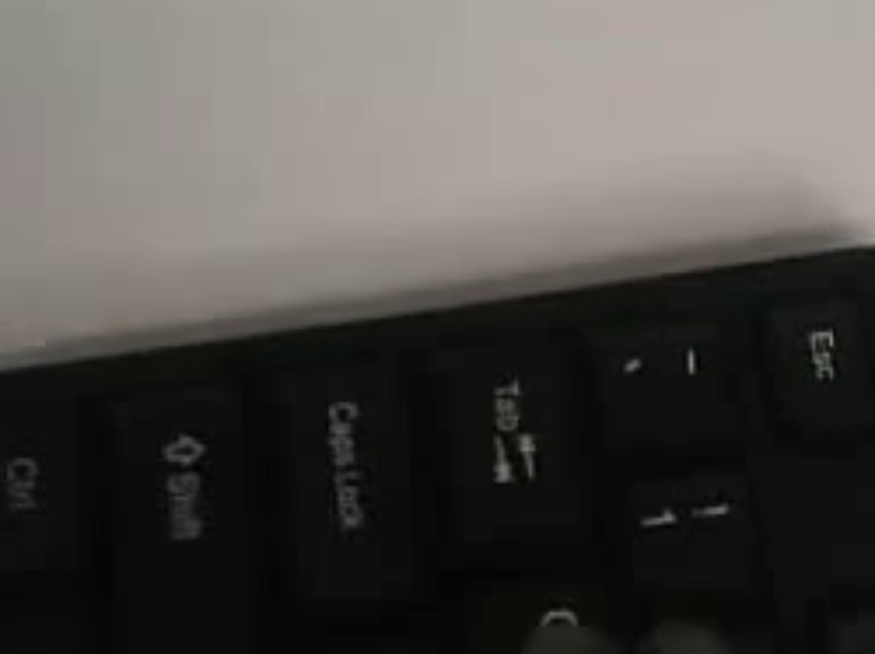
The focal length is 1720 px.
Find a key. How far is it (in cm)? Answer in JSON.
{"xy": [344, 421], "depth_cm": 20.2}
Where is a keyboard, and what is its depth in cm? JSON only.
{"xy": [166, 613], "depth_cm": 19.5}
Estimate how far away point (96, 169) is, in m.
0.231
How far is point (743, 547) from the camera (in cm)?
19.6
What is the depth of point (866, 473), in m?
0.200
